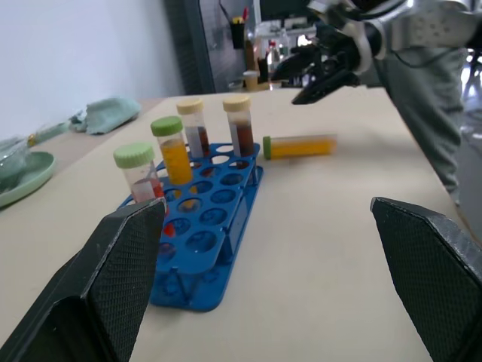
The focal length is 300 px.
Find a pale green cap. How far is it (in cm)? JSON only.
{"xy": [134, 154], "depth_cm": 25.1}
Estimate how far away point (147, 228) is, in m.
0.087
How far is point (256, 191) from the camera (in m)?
0.387
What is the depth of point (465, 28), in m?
0.366
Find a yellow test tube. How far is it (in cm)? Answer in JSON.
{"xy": [287, 147], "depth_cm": 45.4}
